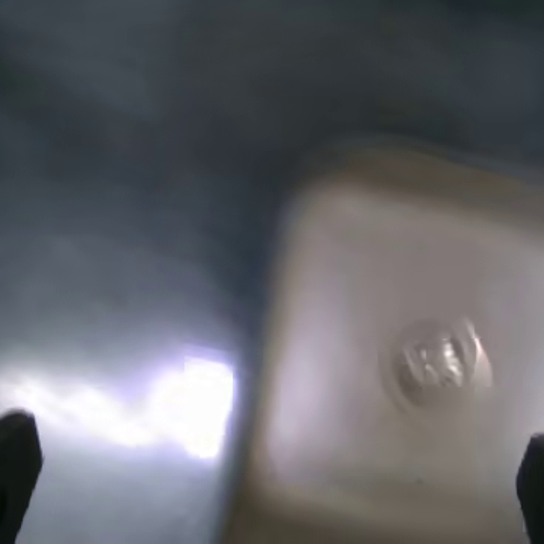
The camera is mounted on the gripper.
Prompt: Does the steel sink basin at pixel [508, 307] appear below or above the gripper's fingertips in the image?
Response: above

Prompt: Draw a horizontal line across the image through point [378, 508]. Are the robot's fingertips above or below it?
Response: above

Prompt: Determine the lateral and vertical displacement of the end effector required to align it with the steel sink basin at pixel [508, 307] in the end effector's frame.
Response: 167 millimetres right; 119 millimetres down

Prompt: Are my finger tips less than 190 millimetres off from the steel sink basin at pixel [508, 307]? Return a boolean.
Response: false

